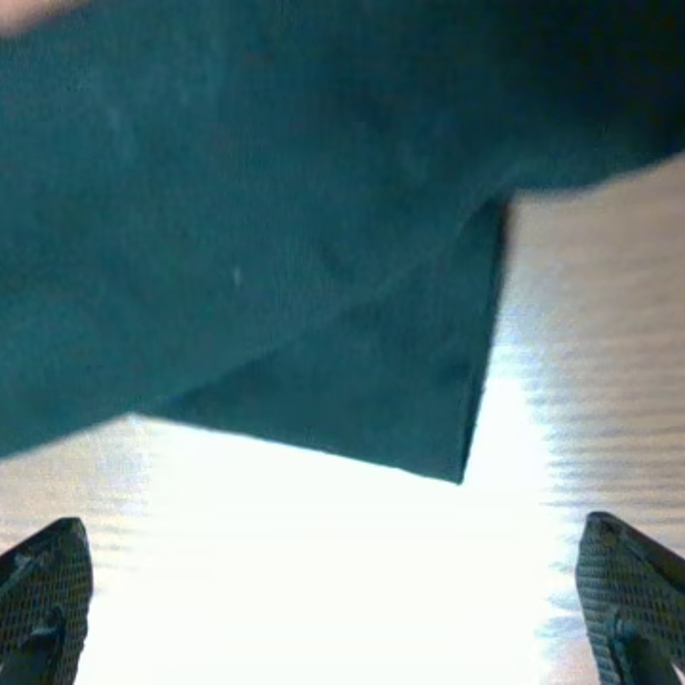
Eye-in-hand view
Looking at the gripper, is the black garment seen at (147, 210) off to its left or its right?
left
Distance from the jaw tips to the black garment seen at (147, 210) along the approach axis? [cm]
12.4 cm
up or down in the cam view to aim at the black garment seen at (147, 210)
up
